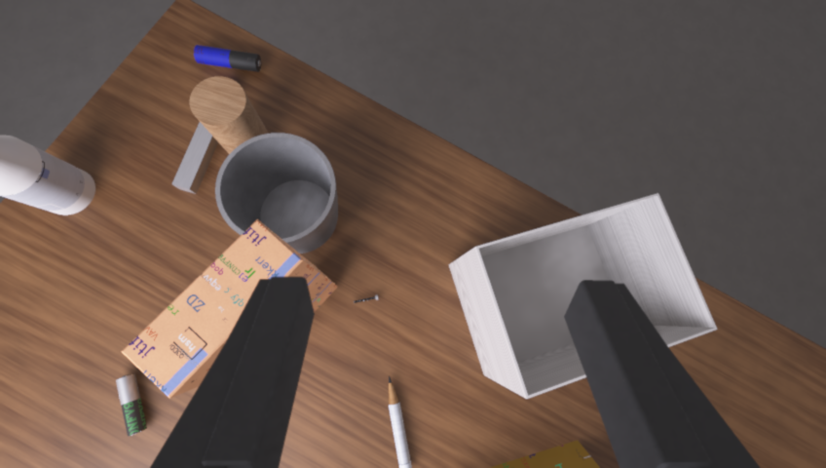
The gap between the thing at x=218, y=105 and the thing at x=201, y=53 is 0.06m.
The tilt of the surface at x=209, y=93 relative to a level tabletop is 0 degrees.
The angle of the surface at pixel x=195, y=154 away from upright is 90 degrees.
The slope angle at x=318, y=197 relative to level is 0 degrees.
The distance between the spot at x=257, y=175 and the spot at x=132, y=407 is 0.23m.
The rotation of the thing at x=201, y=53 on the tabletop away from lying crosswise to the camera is 6 degrees.
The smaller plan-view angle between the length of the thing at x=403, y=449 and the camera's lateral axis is 78 degrees.
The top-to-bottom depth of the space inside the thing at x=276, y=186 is 0.09m.
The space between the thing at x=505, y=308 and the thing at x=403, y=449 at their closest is 0.09m.
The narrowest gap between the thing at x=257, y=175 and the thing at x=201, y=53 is 0.13m.
